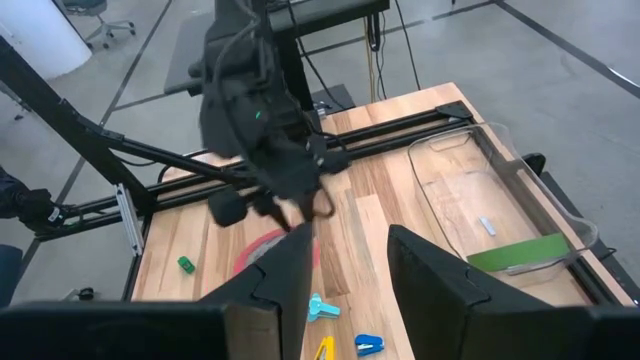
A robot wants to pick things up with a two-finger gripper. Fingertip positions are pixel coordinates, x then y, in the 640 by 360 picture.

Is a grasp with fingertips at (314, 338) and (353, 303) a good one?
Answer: No

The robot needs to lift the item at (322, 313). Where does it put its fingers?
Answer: [[321, 328], [332, 301]]

